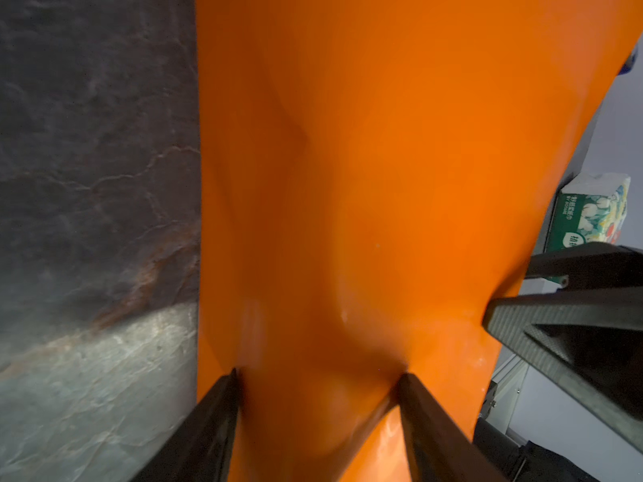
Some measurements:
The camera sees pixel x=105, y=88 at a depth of 8 cm.
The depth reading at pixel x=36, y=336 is 9 cm.
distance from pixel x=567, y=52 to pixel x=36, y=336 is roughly 18 cm
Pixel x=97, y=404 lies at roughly 11 cm from the camera.
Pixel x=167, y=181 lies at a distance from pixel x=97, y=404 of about 9 cm.
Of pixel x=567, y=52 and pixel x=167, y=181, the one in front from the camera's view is pixel x=567, y=52.
